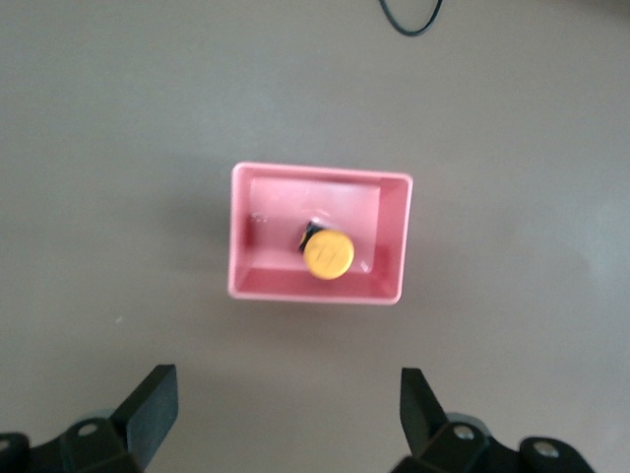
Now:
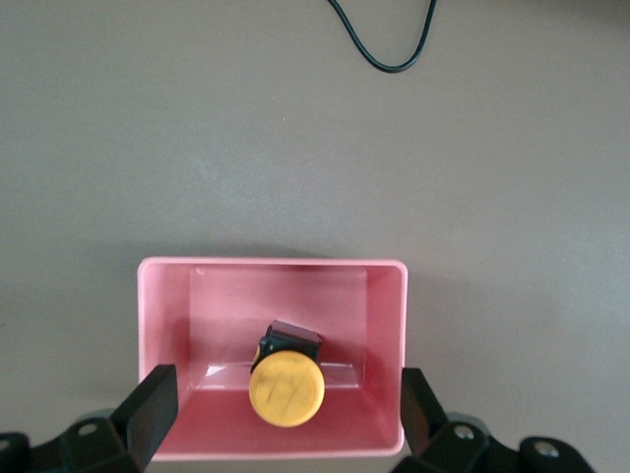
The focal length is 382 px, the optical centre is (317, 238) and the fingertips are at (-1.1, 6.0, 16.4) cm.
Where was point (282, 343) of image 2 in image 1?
[323, 228]
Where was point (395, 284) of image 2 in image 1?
[402, 193]
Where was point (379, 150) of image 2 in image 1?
[396, 97]
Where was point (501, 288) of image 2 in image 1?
[476, 207]
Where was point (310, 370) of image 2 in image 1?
[345, 241]
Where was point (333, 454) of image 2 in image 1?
[354, 300]
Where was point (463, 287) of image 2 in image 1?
[448, 205]
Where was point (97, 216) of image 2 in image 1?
[183, 136]
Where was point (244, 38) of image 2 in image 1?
[298, 1]
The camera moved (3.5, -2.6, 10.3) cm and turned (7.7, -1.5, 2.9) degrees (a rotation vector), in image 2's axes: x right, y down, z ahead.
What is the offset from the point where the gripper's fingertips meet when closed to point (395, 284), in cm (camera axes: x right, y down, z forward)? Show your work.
In image 1: (402, 193)
Lens distortion: small
With the camera's turn undone = (402, 193) rotated by (-7.7, 1.5, -2.9) degrees = (411, 240)
Disparity in y = 240 − 284 = -44 px
Pixels from centre = 240 − 238 = 2 px
Depth = (focal length × move down − pixels from centre × move ahead) / disparity = (382 × (-2.6) − 2 × 10.3) / (-44) = (-993.2 − 20.6) / (-44) = -1013.8 / (-44) = 23.0 cm
Right of the camera = (x − centre x) × depth / focal length = (395 − 317) × 23.0 / 382 = 4.7 cm
Down from the camera = (y − centre y) × depth / focal length = (284 − 238) × 23.0 / 382 = 2.8 cm
From the fingertips = (right, down, depth) − fingertips = (4.7, 2.8, 23.0) − (-1.1, 6.0, 16.4) = (5.8, -3.2, 6.6) cm
Between the fingers? no
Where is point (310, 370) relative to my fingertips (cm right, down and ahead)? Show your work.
In image 1: (345, 241)
Lens distortion: small
With the camera's turn undone = (345, 241) rotated by (-7.7, 1.5, -2.9) degrees = (357, 291)
Disparity in y = 291 − 370 = -79 px
Pixels from centre = 291 − 238 = 53 px
Depth = (focal length × move down − pixels from centre × move ahead) / disparity = (382 × (-2.6) − 53 × 10.3) / (-79) = (-993.2 − 545.9) / (-79) = -1539.1 / (-79) = 19.5 cm
Right of the camera = (x − centre x) × depth / focal length = (310 − 317) × 19.5 / 382 = -0.4 cm
Down from the camera = (y − centre y) × depth / focal length = (370 − 238) × 19.5 / 382 = 6.7 cm
From the fingertips = (right, down, depth) − fingertips = (-0.4, 6.7, 19.5) − (-1.1, 6.0, 16.4) = (0.7, 0.7, 3.1) cm
Between the fingers? no
